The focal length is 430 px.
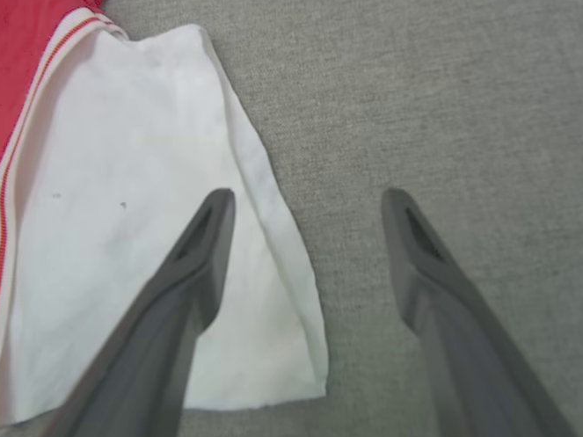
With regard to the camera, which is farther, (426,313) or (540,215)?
(540,215)

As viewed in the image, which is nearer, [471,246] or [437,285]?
[437,285]

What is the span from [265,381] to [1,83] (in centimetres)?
16.7

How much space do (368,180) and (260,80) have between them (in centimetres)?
5.7

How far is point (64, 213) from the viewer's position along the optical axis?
15.3cm

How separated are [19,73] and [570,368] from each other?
22.9 cm

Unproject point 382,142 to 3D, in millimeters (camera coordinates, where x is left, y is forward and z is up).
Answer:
(-31, 144, 26)

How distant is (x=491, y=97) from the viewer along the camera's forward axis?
14.1 centimetres

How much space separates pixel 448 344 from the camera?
7.4 cm

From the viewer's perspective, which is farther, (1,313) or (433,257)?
(1,313)

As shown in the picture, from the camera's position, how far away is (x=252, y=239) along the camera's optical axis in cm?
14.1

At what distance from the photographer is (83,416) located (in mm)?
64

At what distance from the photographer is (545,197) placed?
0.130 m

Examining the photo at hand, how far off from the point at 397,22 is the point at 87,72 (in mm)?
120

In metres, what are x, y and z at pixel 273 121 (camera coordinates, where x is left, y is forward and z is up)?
(0.007, 0.154, 0.035)

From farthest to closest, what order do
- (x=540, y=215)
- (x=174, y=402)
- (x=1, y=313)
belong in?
(x=1, y=313)
(x=540, y=215)
(x=174, y=402)

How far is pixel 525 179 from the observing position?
133mm

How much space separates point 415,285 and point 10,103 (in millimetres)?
181

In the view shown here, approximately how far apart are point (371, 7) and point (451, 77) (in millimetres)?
43

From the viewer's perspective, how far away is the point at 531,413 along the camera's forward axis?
61mm

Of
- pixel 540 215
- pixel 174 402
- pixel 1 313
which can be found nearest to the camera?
pixel 174 402

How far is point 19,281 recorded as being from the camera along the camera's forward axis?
15.2cm

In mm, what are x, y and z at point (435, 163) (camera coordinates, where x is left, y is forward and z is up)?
(-48, 139, 18)
